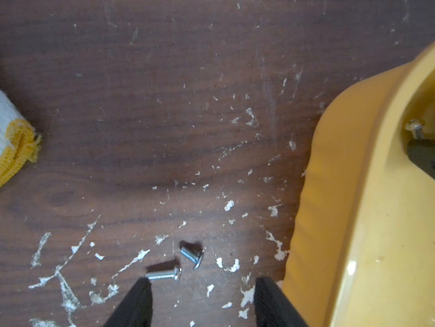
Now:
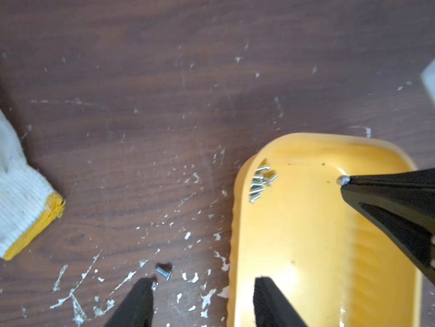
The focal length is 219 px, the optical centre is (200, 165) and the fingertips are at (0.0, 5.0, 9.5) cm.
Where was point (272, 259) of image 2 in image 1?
[353, 251]
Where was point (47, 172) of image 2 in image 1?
[10, 87]
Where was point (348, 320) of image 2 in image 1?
out of view
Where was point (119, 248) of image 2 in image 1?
[126, 216]
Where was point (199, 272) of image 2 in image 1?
[241, 258]
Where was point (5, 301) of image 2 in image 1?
out of view
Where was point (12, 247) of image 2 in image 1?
out of view
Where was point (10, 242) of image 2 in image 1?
out of view
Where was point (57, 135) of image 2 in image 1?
[25, 24]
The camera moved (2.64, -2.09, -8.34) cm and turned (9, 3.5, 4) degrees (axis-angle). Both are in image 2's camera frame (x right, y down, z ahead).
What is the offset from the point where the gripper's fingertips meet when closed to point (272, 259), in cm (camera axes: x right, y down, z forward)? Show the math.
Same point in image 1: (353, 251)
Lens distortion: small
With the camera's turn undone = (353, 251) rotated by (-9, -3.5, -4) degrees = (351, 278)
Shift in x = 351 - 272 = 79 px
Pixels from centre = 351 - 200 = 151 px
Depth = (focal length · move right - pixels from centre · move ahead) / shift = (219 · 2.64 - 151 · (-8.34)) / 79 = (578.16 - (-1259.34)) / 79 = 1837.5 / 79 = 23.3 cm
Right of the camera ≈ 7.7 cm
Down from the camera ≈ 9.5 cm
From the fingertips = (right, down, depth) - fingertips = (7.7, 9.5, 23.3) - (0.0, 5.0, 9.5) = (7.7, 4.5, 13.8) cm
Would closing now pinch that exact spot? no
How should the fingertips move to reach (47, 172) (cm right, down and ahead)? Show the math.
Same point in image 1: (10, 87)
Lens distortion: small
With the camera's turn undone = (10, 87) rotated by (-9, -3.5, -4) degrees = (-11, 135)
Shift in x = -11 - 47 = -58 px
Pixels from centre = -11 - 200 = -211 px
Depth = (focal length · move right - pixels from centre · move ahead) / shift = (219 · 2.64 - (-211) · (-8.34)) / (-58) = (578.16 - 1759.74) / (-58) = -1181.58 / (-58) = 20.4 cm
Right of the camera = (x - centre x) · depth / focal length = (47 - 200) · 20.4 / 219 = -14.3 cm
Down from the camera = (y - centre y) · depth / focal length = (172 - 165) · 20.4 / 219 = 0.7 cm
From the fingertips = (right, down, depth) - fingertips = (-14.3, 0.7, 20.4) - (0.0, 5.0, 9.5) = (-14.3, -4.3, 10.9) cm
Would closing now pinch that exact spot? no
